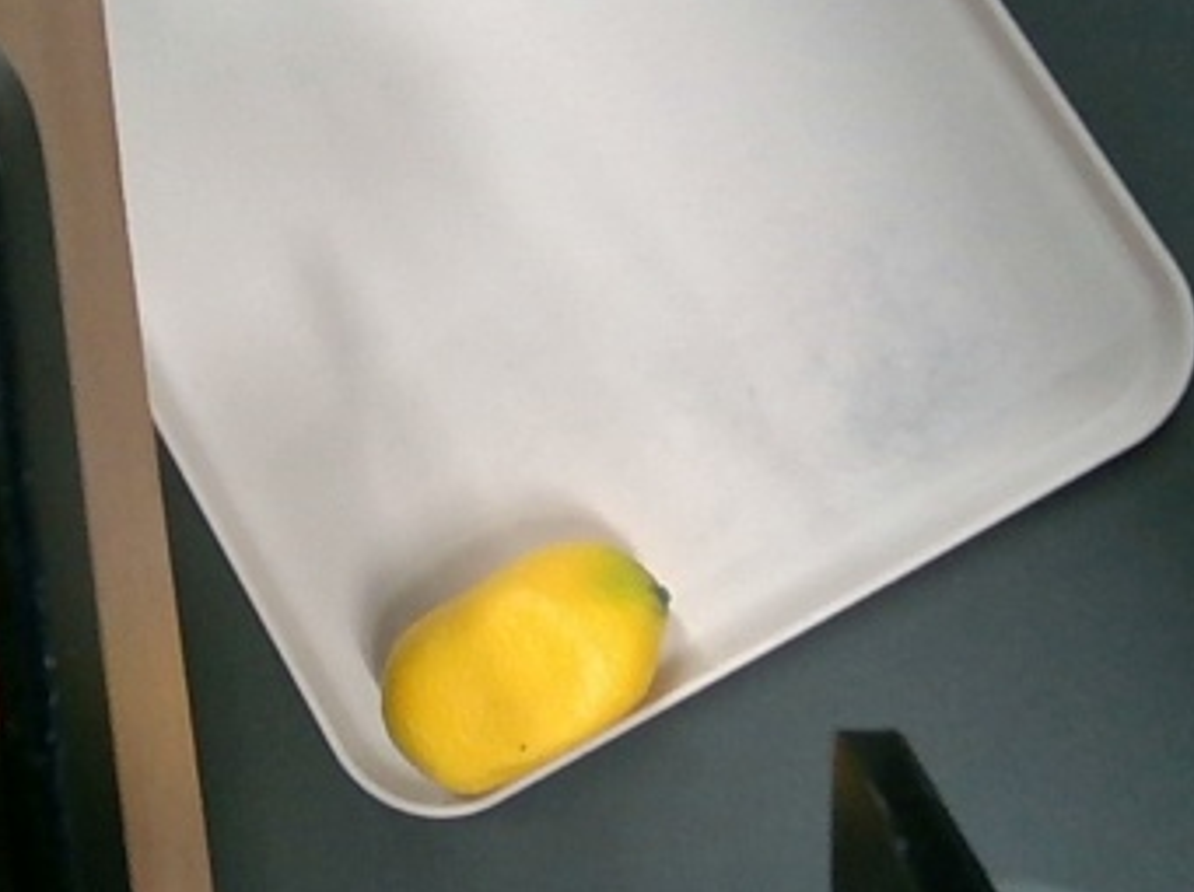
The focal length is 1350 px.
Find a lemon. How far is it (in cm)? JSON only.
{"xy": [519, 669], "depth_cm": 34.6}
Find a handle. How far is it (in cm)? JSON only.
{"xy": [19, 466], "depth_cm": 13.6}
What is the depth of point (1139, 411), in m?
0.359
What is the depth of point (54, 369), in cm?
14.4
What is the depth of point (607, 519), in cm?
38.8
